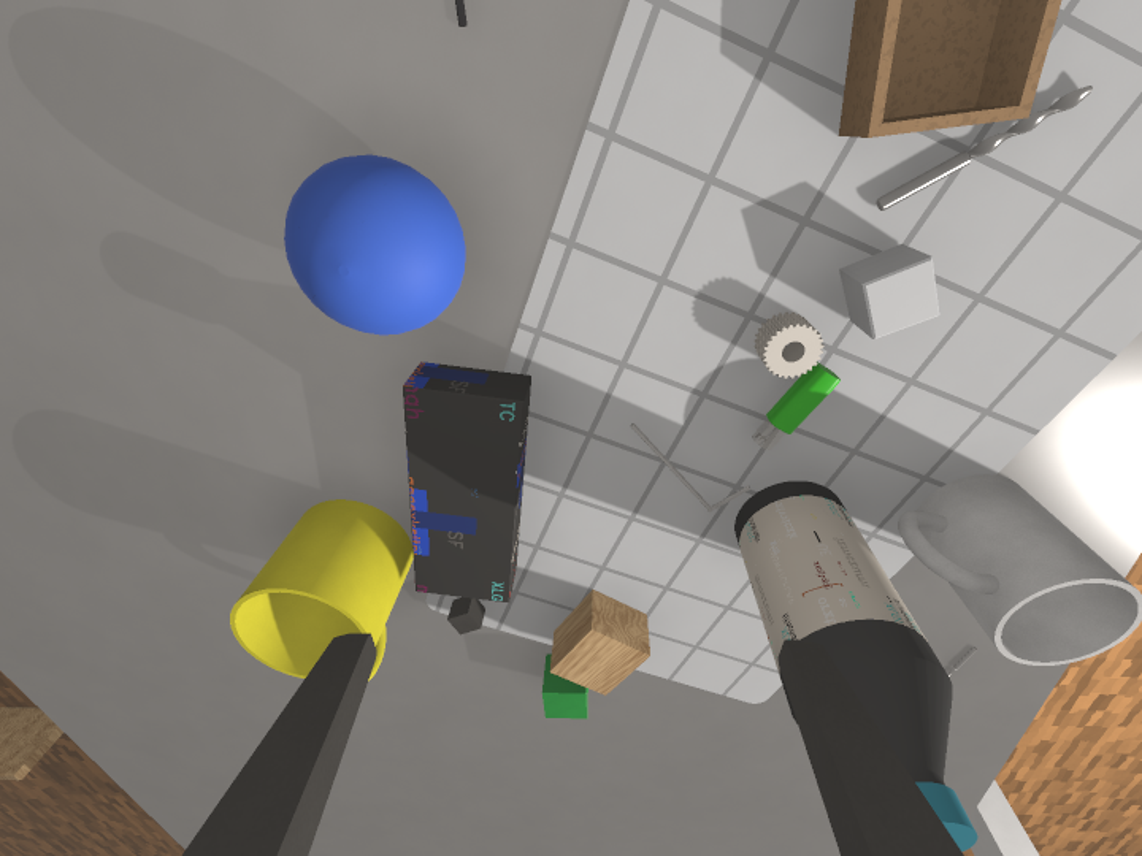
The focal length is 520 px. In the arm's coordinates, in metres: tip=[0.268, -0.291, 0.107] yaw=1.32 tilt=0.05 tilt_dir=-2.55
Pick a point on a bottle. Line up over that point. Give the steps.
Bottle: pixel (854, 623)
Spot straight below the gripper: (592, 348)
Error right in the picture ~ 0.122 m
Error up in the picture ~ -0.086 m
Picture right, in the arm's axes = (cos(yaw), sin(yaw)) = (cos(1.32), sin(1.32)) = (0.248, 0.969)
Picture up, in the arm's axes = (-sin(yaw), cos(yaw)) = (-0.969, 0.248)
Move = error right * picture right + error up * picture up = 0.122 * (0.248, 0.969) + (-0.086) * (-0.969, 0.248) = (0.114, 0.097) m
New position = tip + move = (0.268, -0.291) + (0.114, 0.097) = (0.382, -0.194) m
Length of the move = sqrt(0.114**2 + 0.097**2) = 0.150 m
Lined up before the move (within 0.02 m)? 0.150 >= 0.02, so no
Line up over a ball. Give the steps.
Ball: pixel (375, 244)
Spot straight below the gripper: (592, 348)
Error right in the picture ~ -0.082 m
Error up in the picture ~ 0.068 m
Picture right, in the arm's axes = (cos(yaw), sin(yaw)) = (cos(1.32), sin(1.32)) = (0.248, 0.969)
Picture up, in the arm's axes = (-sin(yaw), cos(yaw)) = (-0.969, 0.248)
Move = error right * picture right + error up * picture up = -0.082 * (0.248, 0.969) + 0.068 * (-0.969, 0.248) = (-0.086, -0.063) m
New position = tip + move = (0.268, -0.291) + (-0.086, -0.063) = (0.182, -0.354) m
Length of the move = sqrt((-0.086)**2 + (-0.063)**2) = 0.107 m
Lined up before the move (within 0.02 m)? 0.107 >= 0.02, so no
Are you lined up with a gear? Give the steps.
Gear: pixel (795, 352)
Spot straight below the gripper: (592, 348)
Error right in the picture ~ 0.105 m
Error up in the picture ~ 0.004 m
Picture right, in the arm's axes = (cos(yaw), sin(yaw)) = (cos(1.32), sin(1.32)) = (0.248, 0.969)
Picture up, in the arm's axes = (-sin(yaw), cos(yaw)) = (-0.969, 0.248)
Move = error right * picture right + error up * picture up = 0.105 * (0.248, 0.969) + 0.004 * (-0.969, 0.248) = (0.022, 0.103) m
New position = tip + move = (0.268, -0.291) + (0.022, 0.103) = (0.290, -0.188) m
Length of the move = sqrt(0.022**2 + 0.103**2) = 0.105 m
Lined up (within 0.02 m)? 0.105 >= 0.02, so no
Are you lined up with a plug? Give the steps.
Plug: pixel (795, 405)
Spot straight below the gripper: (592, 348)
Error right in the picture ~ 0.111 m
Error up in the picture ~ -0.025 m
Picture right, in the arm's axes = (cos(yaw), sin(yaw)) = (cos(1.32), sin(1.32)) = (0.248, 0.969)
Picture up, in the arm's axes = (-sin(yaw), cos(yaw)) = (-0.969, 0.248)
Move = error right * picture right + error up * picture up = 0.111 * (0.248, 0.969) + (-0.025) * (-0.969, 0.248) = (0.052, 0.101) m
New position = tip + move = (0.268, -0.291) + (0.052, 0.101) = (0.320, -0.190) m
Length of the move = sqrt(0.052**2 + 0.101**2) = 0.114 m
Lined up (within 0.02 m)? 0.114 >= 0.02, so no
